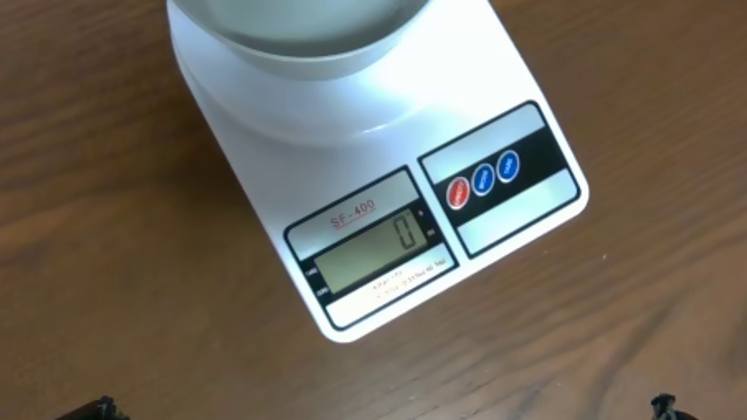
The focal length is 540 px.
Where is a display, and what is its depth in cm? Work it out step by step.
Position in the image: (394, 238)
Opposite edges: (322, 277), (419, 226)
Size in pixels = sqrt((419 - 322)^2 + (277 - 226)^2) = 110 px
Real size: about 5.2 cm
Depth = focal length * real size / size in pixels = 540 * 5.2 / 110 = 25.5 cm
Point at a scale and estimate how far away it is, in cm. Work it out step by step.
Position in the image: (405, 166)
Opposite edges: (240, 180), (507, 38)
Size in pixels = sqrt((507 - 240)^2 + (180 - 38)^2) = 302 px
Real size: about 14.9 cm
Depth = focal length * real size / size in pixels = 540 * 14.9 / 302 = 26.6 cm
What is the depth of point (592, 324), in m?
0.279
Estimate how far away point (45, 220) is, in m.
0.262
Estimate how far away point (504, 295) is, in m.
0.277
